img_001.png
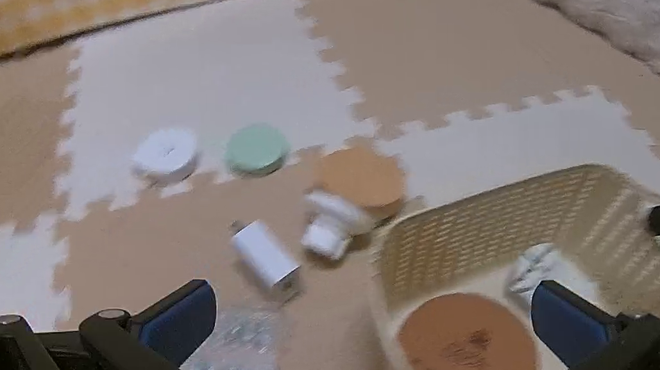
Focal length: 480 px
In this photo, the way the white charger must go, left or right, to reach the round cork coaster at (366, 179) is right.
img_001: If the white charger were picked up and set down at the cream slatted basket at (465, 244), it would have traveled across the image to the right.
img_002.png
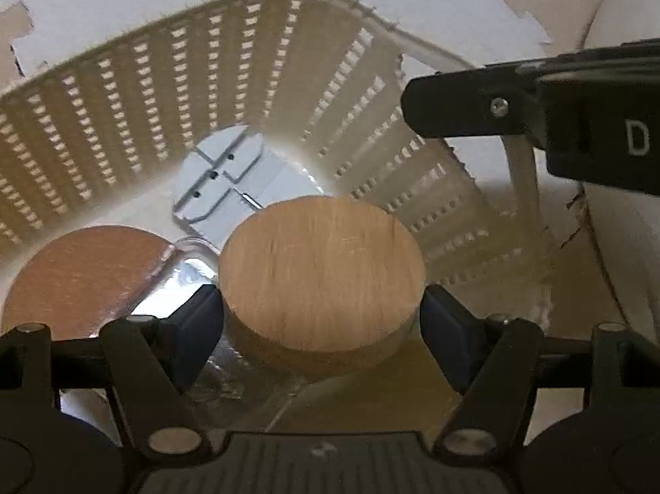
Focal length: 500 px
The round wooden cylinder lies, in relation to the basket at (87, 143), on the right side of it in the image.
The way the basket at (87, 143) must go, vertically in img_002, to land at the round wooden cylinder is down.
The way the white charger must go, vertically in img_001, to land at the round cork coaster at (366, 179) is up.
